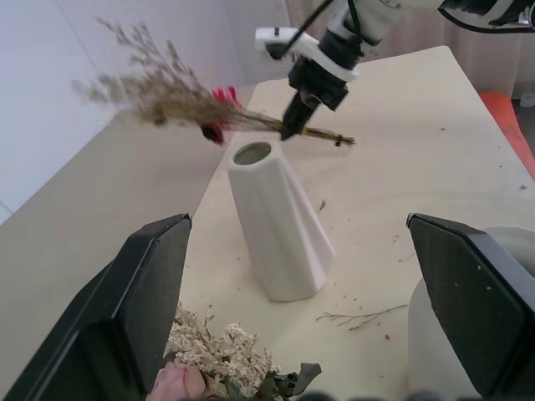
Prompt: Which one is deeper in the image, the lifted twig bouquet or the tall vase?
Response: lifted twig bouquet

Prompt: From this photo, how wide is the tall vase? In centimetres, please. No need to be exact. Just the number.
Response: 6

